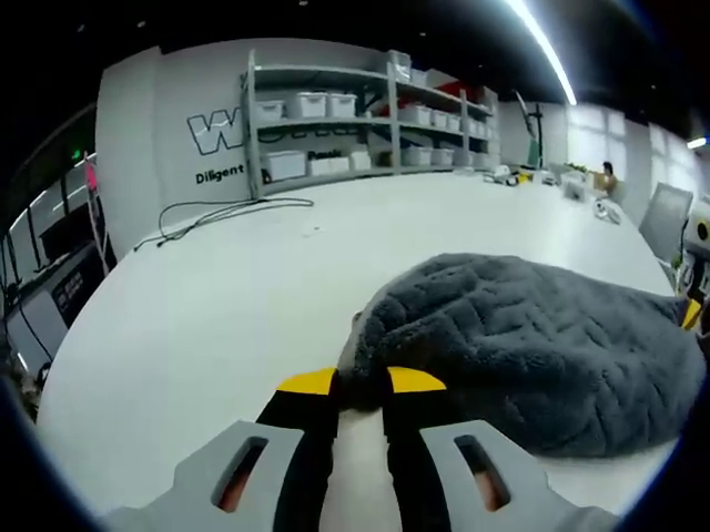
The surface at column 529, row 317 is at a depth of 11.3 cm.
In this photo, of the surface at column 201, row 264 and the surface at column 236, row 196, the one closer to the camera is the surface at column 201, row 264.
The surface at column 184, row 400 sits 10.4 cm from the camera.
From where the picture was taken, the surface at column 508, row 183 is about 89.0 cm away.
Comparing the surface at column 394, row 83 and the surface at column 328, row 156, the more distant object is the surface at column 328, row 156.
